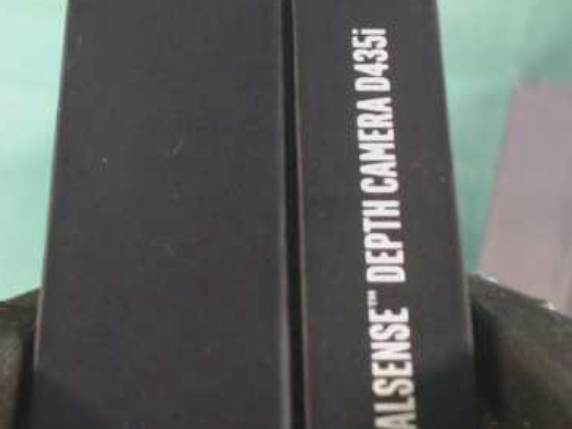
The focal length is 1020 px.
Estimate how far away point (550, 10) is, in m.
0.41
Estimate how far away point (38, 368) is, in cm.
12.3
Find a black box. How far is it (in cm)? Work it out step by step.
Pixel: (367, 297)
Edges: (302, 232), (456, 227)
Size in the image = √((456 − 302)² + (232 − 227)²) = 154 px
Physical size ≈ 2.0 cm
Depth = focal length × physical size / size in the image = 1020 × 2.0 / 154 = 13.2 cm
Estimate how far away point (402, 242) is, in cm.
13.3
